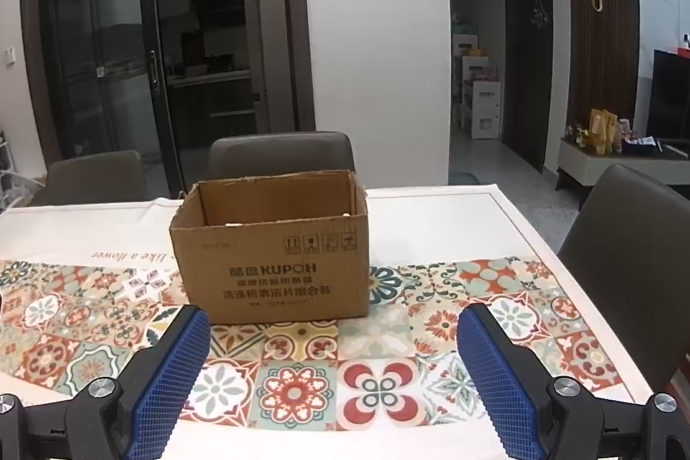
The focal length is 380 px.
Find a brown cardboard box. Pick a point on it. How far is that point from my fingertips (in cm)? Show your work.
Where the fingertips would meet: pixel (336, 310), depth ≈ 12.9 cm
Brown cardboard box: pixel (290, 257), depth ≈ 43.5 cm
Forward = object depth - fingertip depth = 43.5 - 12.9 = 30.6 cm
Right of the fingertips ≈ -4.9 cm
Down from the fingertips ≈ 2.4 cm
Distance = sqrt(forward^2 + right^2 + down^2) = sqrt(30.6^2 + (-4.9)^2 + 2.4^2) = 31.1 cm
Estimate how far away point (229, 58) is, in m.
3.672
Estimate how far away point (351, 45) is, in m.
1.485
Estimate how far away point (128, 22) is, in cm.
153.1
